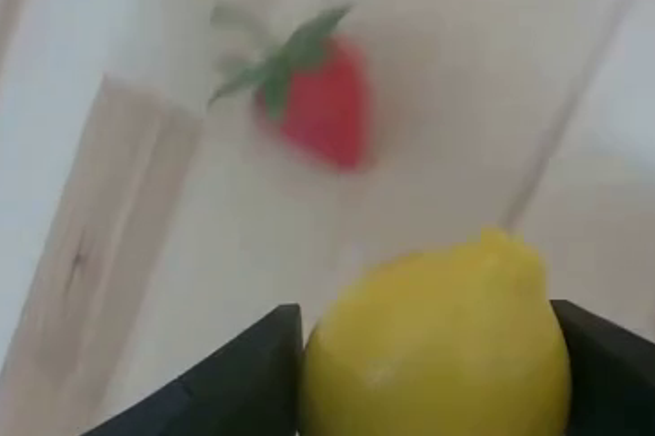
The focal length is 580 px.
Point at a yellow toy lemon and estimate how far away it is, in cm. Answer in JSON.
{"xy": [436, 381], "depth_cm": 8.2}
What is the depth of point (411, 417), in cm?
8.2
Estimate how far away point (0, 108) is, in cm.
18.9
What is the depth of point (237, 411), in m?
0.068
